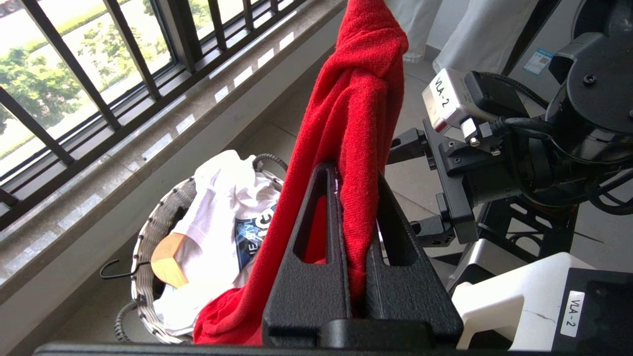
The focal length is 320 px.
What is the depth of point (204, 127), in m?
0.939
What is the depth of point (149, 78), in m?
0.793
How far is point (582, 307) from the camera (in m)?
0.259
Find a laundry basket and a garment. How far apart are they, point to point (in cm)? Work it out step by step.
Laundry basket: pixel (176, 200), depth ≈ 72.0 cm
Garment: pixel (223, 225), depth ≈ 67.1 cm
Offset across the image ≈ 12.9 cm
Depth offset = 72.0 - 67.1 = 4.9 cm
Distance = sqrt(offset across the image^2 + depth offset^2) = sqrt(12.9^2 + 4.9^2) = 13.8 cm
